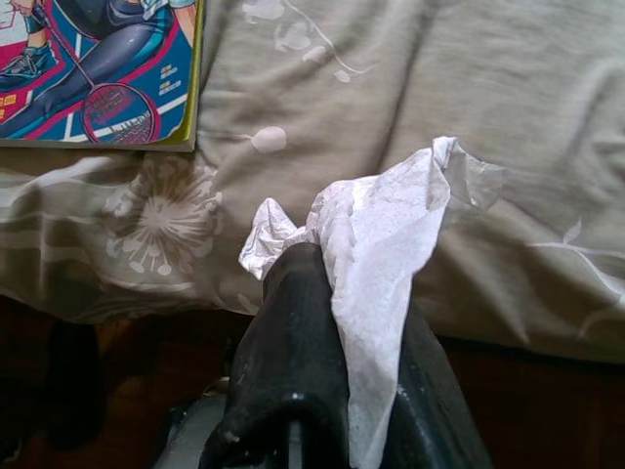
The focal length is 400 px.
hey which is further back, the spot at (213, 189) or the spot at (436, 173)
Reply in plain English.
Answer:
Of the two, the spot at (213, 189) and the spot at (436, 173), the farther is the spot at (213, 189).
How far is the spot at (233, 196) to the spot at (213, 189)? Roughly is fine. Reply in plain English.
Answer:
Measured point to point, the spot at (233, 196) and the spot at (213, 189) are 16 mm apart.
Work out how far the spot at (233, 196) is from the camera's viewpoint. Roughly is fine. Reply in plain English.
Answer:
Measured from the camera, the spot at (233, 196) is 247 mm away.
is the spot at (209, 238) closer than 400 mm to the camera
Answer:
Yep.
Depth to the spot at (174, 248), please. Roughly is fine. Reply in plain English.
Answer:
Relative to the camera, the spot at (174, 248) sits at a depth of 270 mm.
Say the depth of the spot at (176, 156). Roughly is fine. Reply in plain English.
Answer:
The spot at (176, 156) lies at roughly 252 mm from the camera.
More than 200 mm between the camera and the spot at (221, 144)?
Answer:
Yep.
